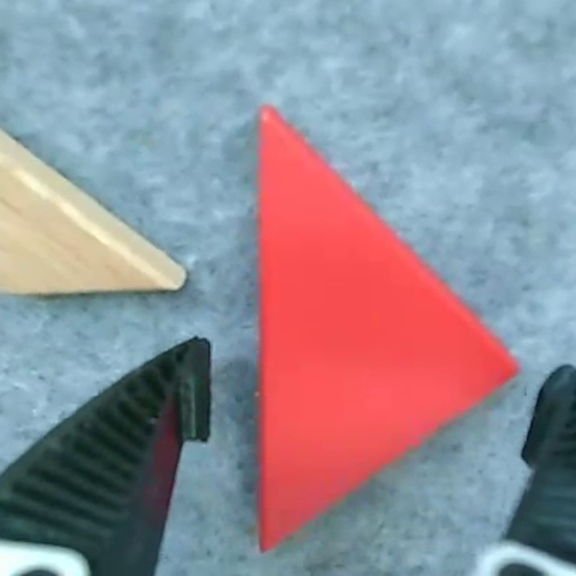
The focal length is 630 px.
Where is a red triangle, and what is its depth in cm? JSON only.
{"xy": [376, 357], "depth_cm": 11.7}
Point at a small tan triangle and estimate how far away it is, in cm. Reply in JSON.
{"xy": [51, 238], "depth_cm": 11.1}
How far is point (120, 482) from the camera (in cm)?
8.8
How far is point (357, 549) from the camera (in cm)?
14.7
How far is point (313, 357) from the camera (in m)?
0.118
